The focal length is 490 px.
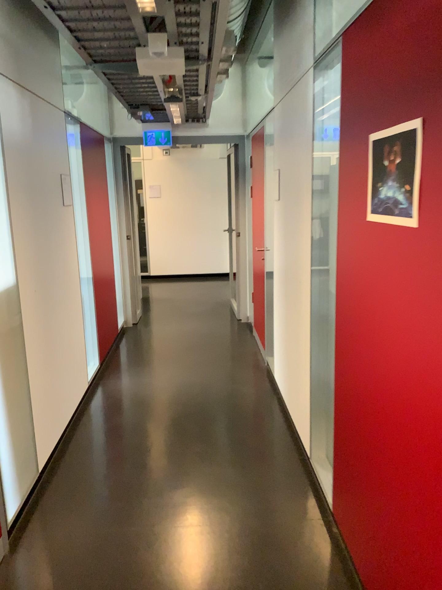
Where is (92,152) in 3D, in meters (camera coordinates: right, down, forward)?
(-1.10, -1.17, 4.22)

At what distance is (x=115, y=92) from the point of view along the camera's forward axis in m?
4.04

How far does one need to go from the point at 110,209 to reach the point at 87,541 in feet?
10.7

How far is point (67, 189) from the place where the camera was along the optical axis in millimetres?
3406

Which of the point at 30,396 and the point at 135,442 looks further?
the point at 135,442

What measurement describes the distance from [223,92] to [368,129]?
3247mm

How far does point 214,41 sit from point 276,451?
2.36 meters

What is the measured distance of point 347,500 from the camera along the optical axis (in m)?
2.08

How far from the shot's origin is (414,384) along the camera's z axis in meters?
1.36

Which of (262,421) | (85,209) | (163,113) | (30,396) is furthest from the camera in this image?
(163,113)

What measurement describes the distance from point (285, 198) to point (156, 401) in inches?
72.3

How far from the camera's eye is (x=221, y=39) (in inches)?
101

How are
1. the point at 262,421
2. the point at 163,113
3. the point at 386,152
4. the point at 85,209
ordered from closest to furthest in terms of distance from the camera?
the point at 386,152, the point at 262,421, the point at 85,209, the point at 163,113

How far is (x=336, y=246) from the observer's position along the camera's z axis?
1975mm

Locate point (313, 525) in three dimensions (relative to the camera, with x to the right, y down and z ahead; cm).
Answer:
(44, 112, 233)

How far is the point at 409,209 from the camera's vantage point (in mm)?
1331

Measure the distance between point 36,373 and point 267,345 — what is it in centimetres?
219

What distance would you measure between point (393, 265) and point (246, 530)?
59.8 inches

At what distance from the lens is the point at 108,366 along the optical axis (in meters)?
4.51

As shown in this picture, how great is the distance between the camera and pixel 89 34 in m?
2.35

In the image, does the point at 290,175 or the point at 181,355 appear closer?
the point at 290,175

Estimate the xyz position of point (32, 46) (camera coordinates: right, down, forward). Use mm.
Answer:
(-1105, -1424, 2891)

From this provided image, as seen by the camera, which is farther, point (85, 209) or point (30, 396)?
point (85, 209)
